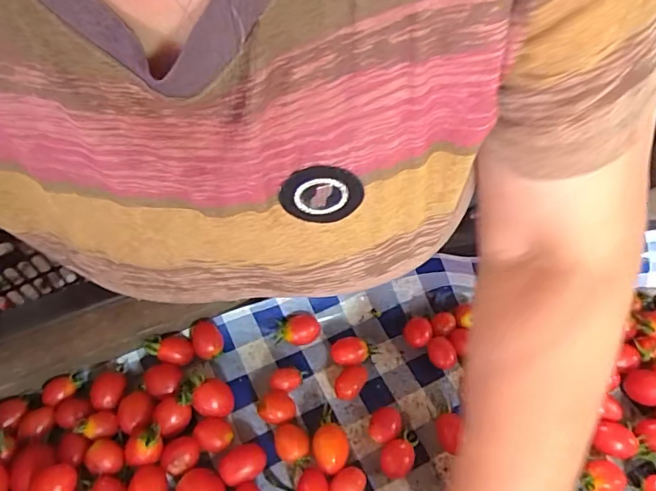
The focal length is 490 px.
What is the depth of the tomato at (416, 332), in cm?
41.7
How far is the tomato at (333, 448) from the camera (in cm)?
36.1
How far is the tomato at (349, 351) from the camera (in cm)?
40.5
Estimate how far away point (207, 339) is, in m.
0.395
